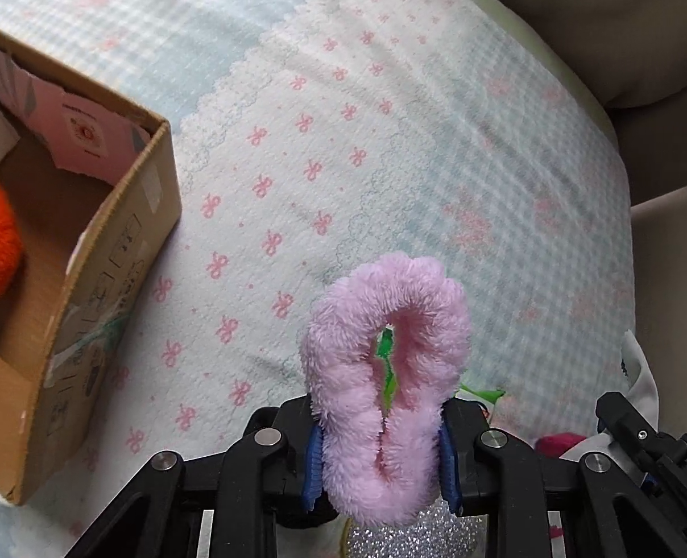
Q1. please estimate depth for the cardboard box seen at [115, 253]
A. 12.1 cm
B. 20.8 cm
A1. A

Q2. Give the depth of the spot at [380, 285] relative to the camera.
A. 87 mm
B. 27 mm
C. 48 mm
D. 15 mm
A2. A

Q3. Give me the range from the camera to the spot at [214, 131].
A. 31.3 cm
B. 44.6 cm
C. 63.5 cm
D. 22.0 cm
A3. D

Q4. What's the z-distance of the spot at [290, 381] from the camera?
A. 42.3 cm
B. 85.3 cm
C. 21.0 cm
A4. C

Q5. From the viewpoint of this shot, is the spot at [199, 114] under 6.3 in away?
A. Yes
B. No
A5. B

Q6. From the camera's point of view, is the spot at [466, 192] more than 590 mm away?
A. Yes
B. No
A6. B

